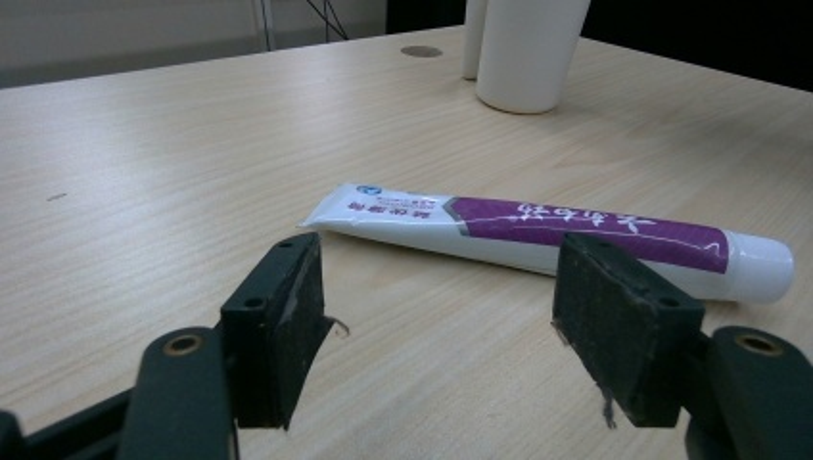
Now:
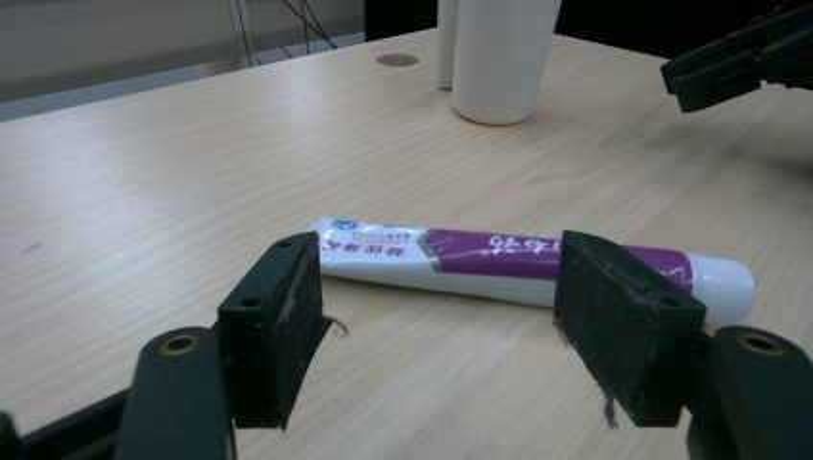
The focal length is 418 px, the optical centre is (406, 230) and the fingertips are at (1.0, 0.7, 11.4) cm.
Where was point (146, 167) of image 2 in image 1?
[170, 132]
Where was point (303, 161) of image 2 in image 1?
[327, 135]
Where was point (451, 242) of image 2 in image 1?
[479, 209]
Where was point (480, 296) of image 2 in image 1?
[506, 265]
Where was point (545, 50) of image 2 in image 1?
[570, 51]
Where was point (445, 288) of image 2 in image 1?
[471, 255]
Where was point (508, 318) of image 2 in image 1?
[534, 289]
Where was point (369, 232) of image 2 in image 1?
[393, 198]
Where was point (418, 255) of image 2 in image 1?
[445, 219]
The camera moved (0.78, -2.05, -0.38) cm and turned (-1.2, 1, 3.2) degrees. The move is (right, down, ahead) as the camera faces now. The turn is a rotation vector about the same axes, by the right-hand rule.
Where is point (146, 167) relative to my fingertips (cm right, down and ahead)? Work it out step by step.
Same point in image 1: (170, 132)
Lens distortion: small
Corrected for the turn = (170, 132) rotated by (1.2, -1, -3.2) degrees = (154, 135)
Disparity in y = 135 - 167 = -32 px
Pixels from centre = 135 - 230 = -95 px
Depth = (focal length * move down - pixels from centre * move ahead) / disparity = (418 * (-2.05) - (-95) * (-0.38)) / (-32) = (-856.9 - 36.1) / (-32) = -893 / (-32) = 27.9 cm
Right of the camera = (x - centre x) * depth / focal length = (146 - 406) * 27.9 / 418 = -17.4 cm
Down from the camera = (y - centre y) * depth / focal length = (167 - 230) * 27.9 / 418 = -4.2 cm
Offset = (right, down, depth) - fingertips = (-17.4, -4.2, 27.9) - (1.0, 0.7, 11.4) = (-18.4, -4.9, 16.5) cm
Is that point where the fingertips would close? no
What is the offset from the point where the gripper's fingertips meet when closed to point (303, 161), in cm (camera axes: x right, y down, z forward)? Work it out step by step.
Same point in image 1: (327, 135)
Lens distortion: small
Corrected for the turn = (327, 135) rotated by (1.2, -1, -3.2) degrees = (314, 130)
Disparity in y = 130 - 161 = -31 px
Pixels from centre = 130 - 230 = -100 px
Depth = (focal length * move down - pixels from centre * move ahead) / disparity = (418 * (-2.05) - (-100) * (-0.38)) / (-31) = (-856.9 - 38) / (-31) = -894.9 / (-31) = 28.9 cm
Right of the camera = (x - centre x) * depth / focal length = (303 - 406) * 28.9 / 418 = -7.1 cm
Down from the camera = (y - centre y) * depth / focal length = (161 - 230) * 28.9 / 418 = -4.8 cm
Offset = (right, down, depth) - fingertips = (-7.1, -4.8, 28.9) - (1.0, 0.7, 11.4) = (-8.1, -5.5, 17.5) cm
Is that point where the fingertips would close? no
